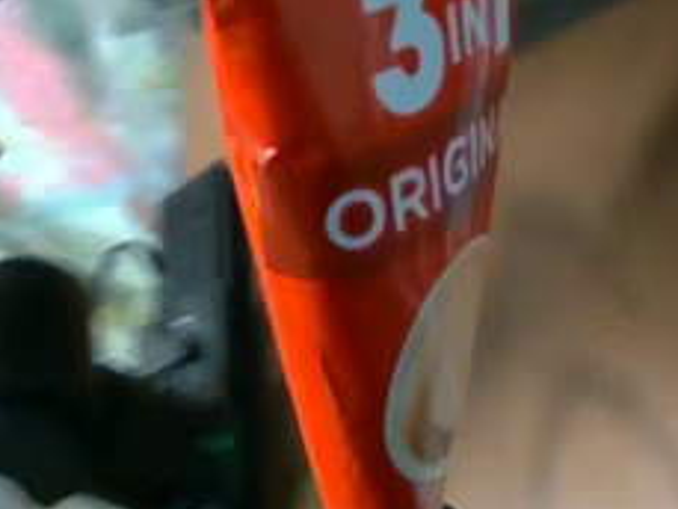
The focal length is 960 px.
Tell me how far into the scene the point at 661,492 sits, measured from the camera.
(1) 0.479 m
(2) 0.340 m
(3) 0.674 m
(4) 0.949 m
(2)

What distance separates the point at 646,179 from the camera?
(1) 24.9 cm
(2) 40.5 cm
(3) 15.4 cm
(2)

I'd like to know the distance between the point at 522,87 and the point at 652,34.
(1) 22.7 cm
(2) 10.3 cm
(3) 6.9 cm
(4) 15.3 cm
(3)

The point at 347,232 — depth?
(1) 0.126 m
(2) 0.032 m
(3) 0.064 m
(3)

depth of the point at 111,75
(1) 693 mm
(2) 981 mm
(2)

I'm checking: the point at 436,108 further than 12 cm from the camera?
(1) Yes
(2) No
(2)

